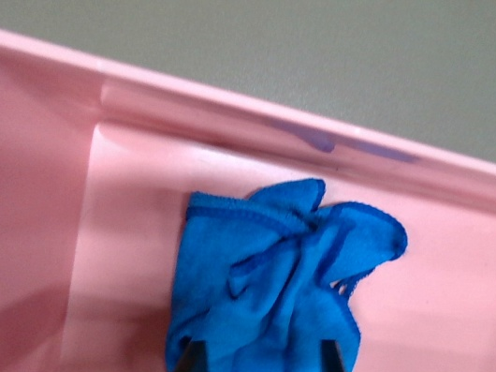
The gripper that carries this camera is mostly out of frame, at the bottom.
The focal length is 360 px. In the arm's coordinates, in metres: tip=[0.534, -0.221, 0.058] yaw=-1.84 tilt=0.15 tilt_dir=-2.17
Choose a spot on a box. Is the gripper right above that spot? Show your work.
Box: at (100, 145)
Spot straight below the gripper: (258, 330)
Offset right in the picture ≈ -0.080 m
Offset up in the picture ≈ 0.098 m
Picture right, in the arm's axes = (cos(yaw), sin(yaw)) = (cos(-1.84), sin(-1.84)) = (-0.266, -0.964)
Picture up, in the arm's axes = (-sin(yaw), cos(yaw)) = (0.964, -0.266)
Move = offset right * picture right + offset up * picture up = -0.080 * (-0.266, -0.964) + 0.098 * (0.964, -0.266) = (0.116, 0.051) m
New position = tip + move = (0.534, -0.221) + (0.116, 0.051) = (0.650, -0.170) m
Distance to move = sqrt(0.116^2 + 0.051^2) = 0.127 m
Lined up (within 0.02 m)? 0.127 >= 0.02, so no
